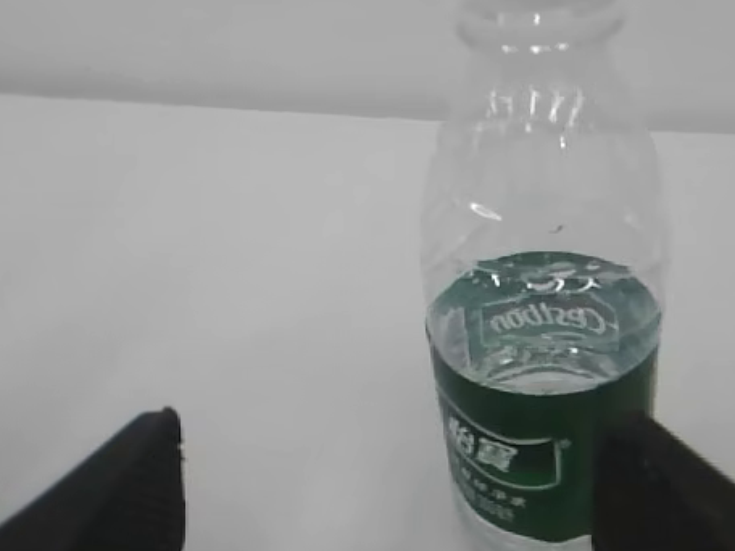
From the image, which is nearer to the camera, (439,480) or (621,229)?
(439,480)

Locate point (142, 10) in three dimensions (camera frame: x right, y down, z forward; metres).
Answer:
(-0.142, -0.168, 0.507)

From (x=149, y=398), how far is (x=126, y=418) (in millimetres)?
11

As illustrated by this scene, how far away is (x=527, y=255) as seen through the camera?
16.9 centimetres

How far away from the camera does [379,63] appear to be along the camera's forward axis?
1.552 ft

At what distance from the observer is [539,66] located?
43.7 cm

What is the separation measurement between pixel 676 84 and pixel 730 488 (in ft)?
1.230

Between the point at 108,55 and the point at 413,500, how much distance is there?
0.408 meters

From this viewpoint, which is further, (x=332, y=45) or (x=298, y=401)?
(x=332, y=45)

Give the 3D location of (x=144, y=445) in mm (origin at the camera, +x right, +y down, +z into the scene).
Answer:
(-29, 22, 104)

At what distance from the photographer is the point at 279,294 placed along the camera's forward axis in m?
0.347

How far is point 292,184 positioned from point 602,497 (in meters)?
0.329

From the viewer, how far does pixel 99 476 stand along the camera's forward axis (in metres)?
0.096

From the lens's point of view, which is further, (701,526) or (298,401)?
(298,401)

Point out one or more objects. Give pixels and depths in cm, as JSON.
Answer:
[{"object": "bottle", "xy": [548, 239], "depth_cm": 16.7}]

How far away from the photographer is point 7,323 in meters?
0.355

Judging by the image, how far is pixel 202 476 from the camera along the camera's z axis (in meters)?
0.270

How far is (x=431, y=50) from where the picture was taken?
0.457 metres
